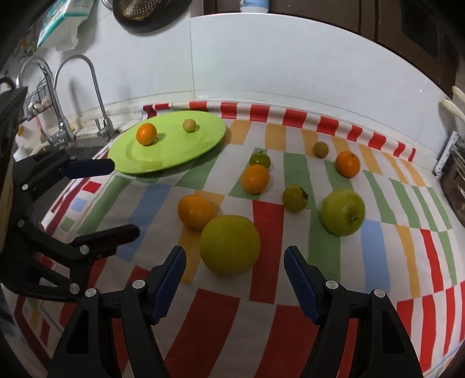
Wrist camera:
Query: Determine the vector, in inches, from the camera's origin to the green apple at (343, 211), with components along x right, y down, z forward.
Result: (4.0, 0.4, 5.8)
